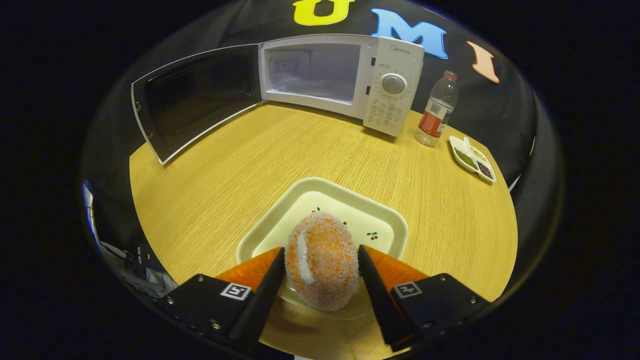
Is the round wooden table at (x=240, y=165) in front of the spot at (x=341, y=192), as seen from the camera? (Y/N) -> N
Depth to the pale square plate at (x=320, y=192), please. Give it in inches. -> 8.0 in
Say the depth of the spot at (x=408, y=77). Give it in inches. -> 7.3 in
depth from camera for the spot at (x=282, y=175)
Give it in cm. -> 22.3 cm
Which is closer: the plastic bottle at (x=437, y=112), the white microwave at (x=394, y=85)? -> the white microwave
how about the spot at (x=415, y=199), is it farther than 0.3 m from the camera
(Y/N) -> N
